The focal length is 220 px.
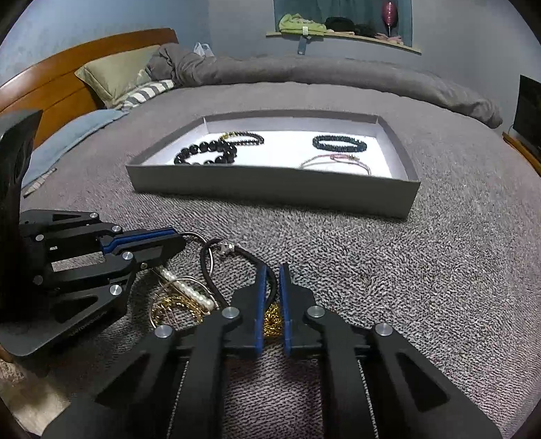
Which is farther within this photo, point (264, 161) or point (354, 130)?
point (354, 130)

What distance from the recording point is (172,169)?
184mm

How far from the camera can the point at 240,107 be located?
18.78 inches

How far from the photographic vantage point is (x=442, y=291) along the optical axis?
105 mm

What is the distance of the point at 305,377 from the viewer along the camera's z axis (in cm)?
9.3

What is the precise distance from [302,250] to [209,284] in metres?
0.06

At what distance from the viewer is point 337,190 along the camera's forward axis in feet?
0.50

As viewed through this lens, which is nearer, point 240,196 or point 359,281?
point 359,281

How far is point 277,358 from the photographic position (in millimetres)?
103

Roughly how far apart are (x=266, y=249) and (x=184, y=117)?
475mm

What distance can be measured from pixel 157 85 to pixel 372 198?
49.50 inches

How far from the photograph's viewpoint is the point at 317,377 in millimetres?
92

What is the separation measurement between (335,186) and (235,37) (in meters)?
2.60

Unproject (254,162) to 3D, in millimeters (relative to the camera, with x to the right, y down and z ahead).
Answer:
(-19, -66, 244)

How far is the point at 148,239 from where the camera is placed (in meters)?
0.13

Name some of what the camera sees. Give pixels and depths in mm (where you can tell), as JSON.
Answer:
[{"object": "large black bead bracelet", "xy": [207, 152]}, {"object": "wooden headboard", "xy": [63, 73]}, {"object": "grey tray", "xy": [273, 189], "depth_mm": 169}, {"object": "small black bracelet", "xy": [338, 143]}]

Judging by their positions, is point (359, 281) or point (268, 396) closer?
point (268, 396)

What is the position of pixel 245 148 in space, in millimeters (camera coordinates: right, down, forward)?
(-34, -95, 278)
